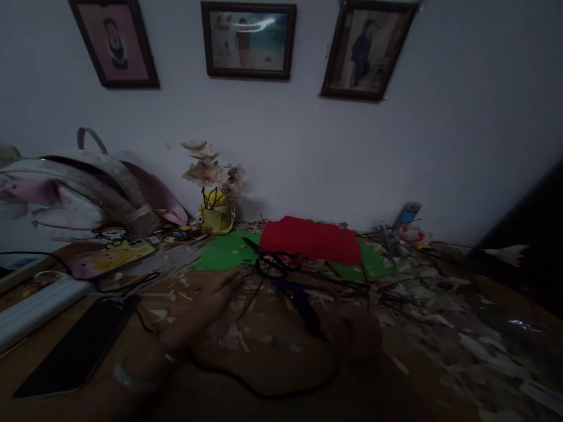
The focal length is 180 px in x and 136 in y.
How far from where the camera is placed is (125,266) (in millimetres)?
423

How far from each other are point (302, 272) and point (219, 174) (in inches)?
14.39

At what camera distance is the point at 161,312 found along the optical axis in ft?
1.09

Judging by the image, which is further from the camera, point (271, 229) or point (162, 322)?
point (271, 229)

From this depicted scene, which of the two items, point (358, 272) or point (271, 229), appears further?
point (271, 229)

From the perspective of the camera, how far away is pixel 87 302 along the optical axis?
0.33 metres

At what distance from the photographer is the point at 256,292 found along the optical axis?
1.300 feet

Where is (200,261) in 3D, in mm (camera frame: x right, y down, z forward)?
(-215, 176, 475)

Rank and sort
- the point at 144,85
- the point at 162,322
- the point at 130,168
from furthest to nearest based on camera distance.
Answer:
the point at 130,168, the point at 144,85, the point at 162,322

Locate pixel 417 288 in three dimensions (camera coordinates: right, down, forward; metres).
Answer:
(0.313, 0.237, 0.439)

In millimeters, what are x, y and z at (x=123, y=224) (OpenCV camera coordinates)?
(-407, 45, 458)

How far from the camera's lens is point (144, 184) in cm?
58.3

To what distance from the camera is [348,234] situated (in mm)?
605

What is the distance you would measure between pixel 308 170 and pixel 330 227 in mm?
267

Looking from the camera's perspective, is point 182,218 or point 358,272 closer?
point 358,272

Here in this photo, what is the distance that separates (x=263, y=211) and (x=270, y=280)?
32.6cm

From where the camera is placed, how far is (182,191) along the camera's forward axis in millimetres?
631

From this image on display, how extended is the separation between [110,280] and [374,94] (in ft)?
2.76

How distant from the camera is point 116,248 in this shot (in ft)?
1.50

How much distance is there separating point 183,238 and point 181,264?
12.4cm

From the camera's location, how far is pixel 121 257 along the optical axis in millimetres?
437

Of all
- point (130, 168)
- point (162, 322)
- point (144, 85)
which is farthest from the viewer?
point (130, 168)

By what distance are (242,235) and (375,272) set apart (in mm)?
402
